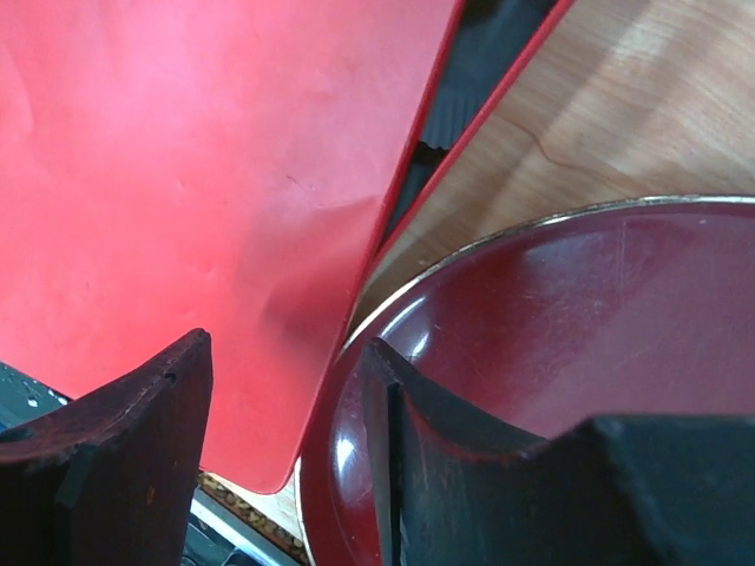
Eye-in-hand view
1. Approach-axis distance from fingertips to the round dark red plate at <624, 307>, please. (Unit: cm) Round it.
4 cm
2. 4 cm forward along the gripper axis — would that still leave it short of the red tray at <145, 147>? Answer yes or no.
yes
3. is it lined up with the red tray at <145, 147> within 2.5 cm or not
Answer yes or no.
no
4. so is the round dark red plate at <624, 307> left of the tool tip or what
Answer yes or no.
no
